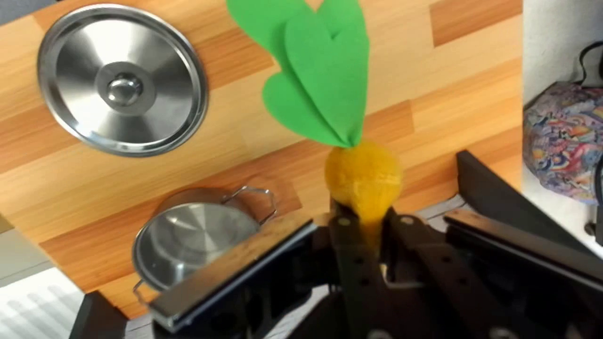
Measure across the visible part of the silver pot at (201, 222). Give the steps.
Physical span ≈ 11.0 cm
Edges: (134, 264), (256, 188)
Span in the image = √((256 - 134)² + (264 - 188)²) = 144 px
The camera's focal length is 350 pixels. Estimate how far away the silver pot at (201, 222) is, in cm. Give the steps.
Depth = focal length · physical span / span in the image = 350 · 11.0 / 144 = 26.7 cm
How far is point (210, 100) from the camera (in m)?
0.237
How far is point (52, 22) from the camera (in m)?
0.201
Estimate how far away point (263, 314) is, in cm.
10.2
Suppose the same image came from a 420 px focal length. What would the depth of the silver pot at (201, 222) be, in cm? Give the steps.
Depth = focal length · physical span / span in the image = 420 · 11.0 / 144 = 32.1 cm
